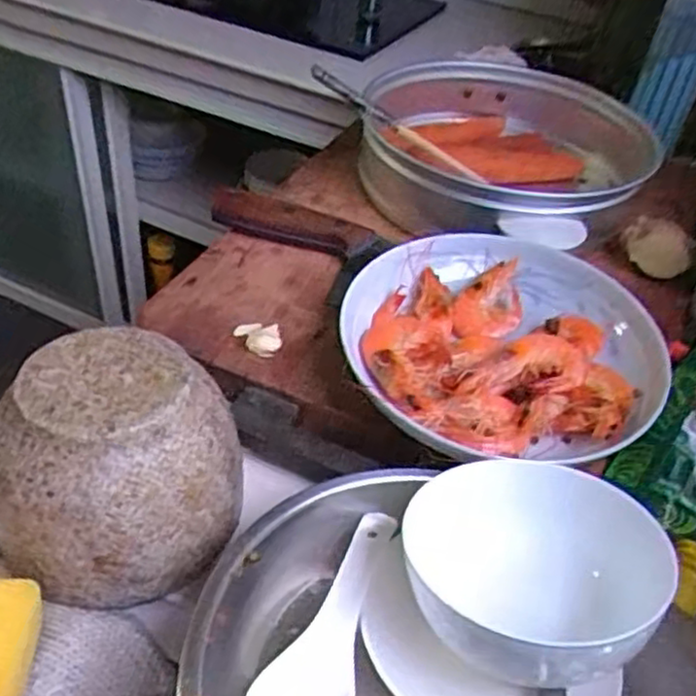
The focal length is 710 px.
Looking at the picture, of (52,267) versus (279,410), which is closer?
(279,410)

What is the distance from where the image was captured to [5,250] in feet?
5.357

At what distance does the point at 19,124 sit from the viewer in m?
1.474

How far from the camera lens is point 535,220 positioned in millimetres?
523

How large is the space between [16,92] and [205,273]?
1.163 meters

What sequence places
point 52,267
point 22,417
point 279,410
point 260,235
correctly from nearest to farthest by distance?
1. point 22,417
2. point 279,410
3. point 260,235
4. point 52,267

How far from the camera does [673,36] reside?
61.2 cm

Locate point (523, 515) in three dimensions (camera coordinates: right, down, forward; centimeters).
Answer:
(8.5, 8.1, 34.6)

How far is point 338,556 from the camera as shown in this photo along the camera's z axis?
14.20 inches

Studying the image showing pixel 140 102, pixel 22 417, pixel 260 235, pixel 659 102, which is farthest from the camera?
pixel 140 102

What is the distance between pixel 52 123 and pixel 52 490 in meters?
1.290

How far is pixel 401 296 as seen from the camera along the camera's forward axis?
48.2 centimetres

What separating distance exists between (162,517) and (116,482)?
1.11 inches

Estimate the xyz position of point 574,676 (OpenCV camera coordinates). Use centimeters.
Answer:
(9.1, 13.1, 28.5)

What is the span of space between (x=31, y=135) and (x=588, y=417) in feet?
4.584

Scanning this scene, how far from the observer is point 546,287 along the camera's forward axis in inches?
19.45

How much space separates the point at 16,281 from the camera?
1.645m

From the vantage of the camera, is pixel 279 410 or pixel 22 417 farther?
pixel 279 410

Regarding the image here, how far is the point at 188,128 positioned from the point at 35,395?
971 mm

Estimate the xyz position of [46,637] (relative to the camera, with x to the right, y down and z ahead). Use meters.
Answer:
(-0.140, 0.134, 0.331)

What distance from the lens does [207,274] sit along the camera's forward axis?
521mm

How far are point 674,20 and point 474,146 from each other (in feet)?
0.644

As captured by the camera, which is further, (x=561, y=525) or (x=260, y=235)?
(x=260, y=235)
